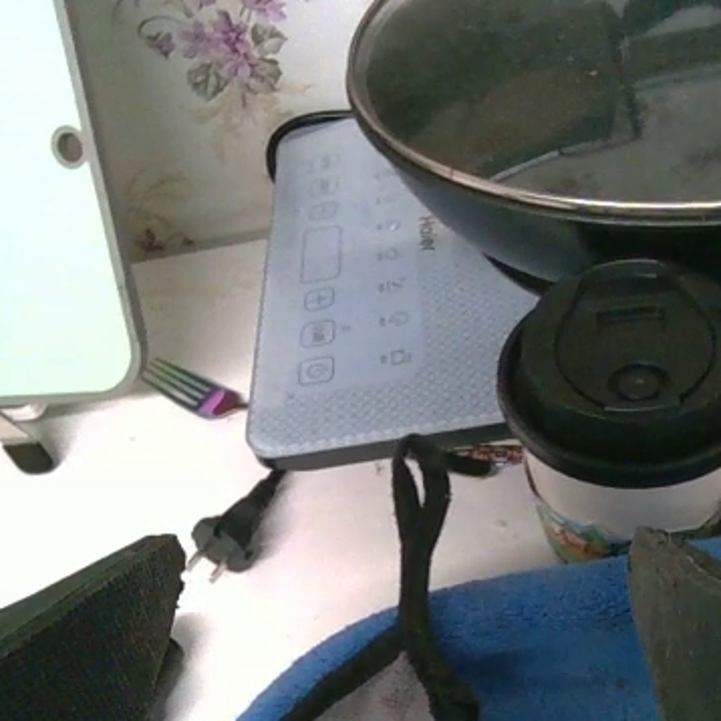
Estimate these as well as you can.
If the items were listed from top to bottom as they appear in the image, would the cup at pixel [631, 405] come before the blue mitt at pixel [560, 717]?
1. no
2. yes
2. yes
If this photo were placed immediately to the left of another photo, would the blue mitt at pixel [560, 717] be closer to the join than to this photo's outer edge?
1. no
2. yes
2. yes
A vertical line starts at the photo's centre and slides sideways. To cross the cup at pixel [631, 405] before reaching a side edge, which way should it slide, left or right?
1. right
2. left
1. right
